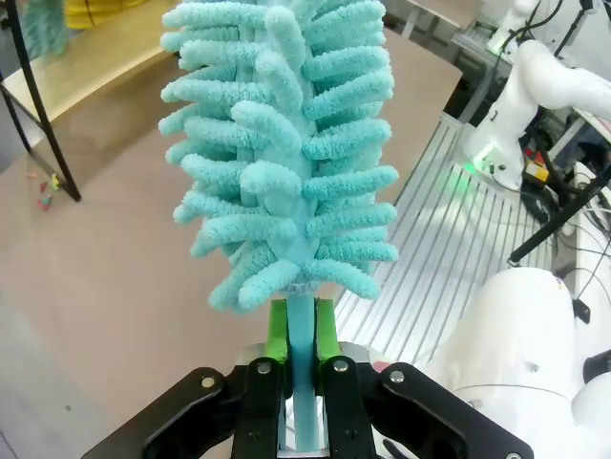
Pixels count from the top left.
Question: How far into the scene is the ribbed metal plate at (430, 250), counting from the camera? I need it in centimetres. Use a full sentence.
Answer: The ribbed metal plate at (430, 250) sits 71.7 centimetres from the camera.

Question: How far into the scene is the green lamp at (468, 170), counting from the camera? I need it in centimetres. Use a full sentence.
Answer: The green lamp at (468, 170) sits 90.2 centimetres from the camera.

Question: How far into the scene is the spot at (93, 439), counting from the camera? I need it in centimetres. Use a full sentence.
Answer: The spot at (93, 439) sits 32.0 centimetres from the camera.

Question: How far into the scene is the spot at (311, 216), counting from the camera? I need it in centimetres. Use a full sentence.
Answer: The spot at (311, 216) sits 11.6 centimetres from the camera.

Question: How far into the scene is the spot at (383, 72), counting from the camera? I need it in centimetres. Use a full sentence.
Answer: The spot at (383, 72) sits 9.7 centimetres from the camera.

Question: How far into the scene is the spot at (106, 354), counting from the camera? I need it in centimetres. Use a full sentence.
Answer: The spot at (106, 354) sits 38.0 centimetres from the camera.

